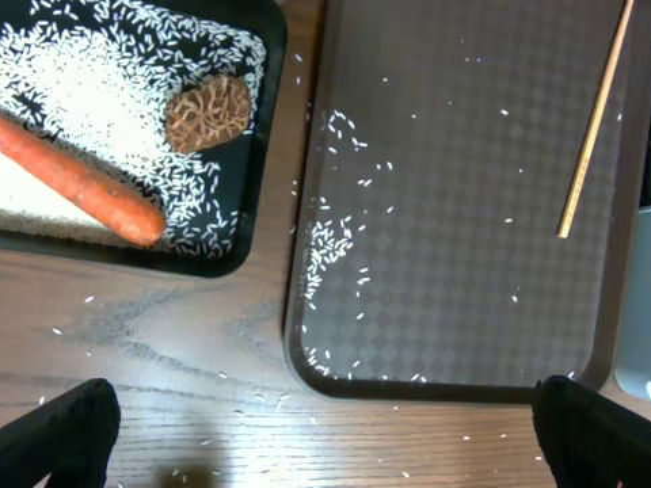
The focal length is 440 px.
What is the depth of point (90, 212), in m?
0.276
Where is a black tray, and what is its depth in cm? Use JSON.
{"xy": [488, 300], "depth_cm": 37.0}
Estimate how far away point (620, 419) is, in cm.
7.2
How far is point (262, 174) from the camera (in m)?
0.320
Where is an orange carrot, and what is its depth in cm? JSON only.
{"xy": [117, 208], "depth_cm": 27.5}
